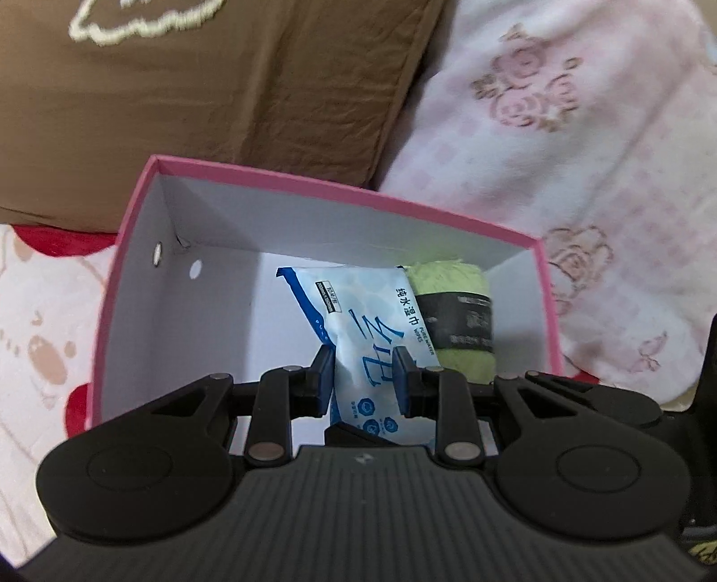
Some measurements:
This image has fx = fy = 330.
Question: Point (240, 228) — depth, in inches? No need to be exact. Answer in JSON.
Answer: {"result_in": 9}

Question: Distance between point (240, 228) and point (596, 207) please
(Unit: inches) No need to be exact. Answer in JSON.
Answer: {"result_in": 11}

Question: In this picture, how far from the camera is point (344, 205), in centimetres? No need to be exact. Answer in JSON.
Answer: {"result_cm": 20}

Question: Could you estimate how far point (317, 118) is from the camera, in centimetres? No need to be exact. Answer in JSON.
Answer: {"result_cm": 19}

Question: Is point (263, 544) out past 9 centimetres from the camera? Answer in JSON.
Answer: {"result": false}

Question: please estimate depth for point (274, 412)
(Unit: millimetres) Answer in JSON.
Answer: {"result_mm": 76}

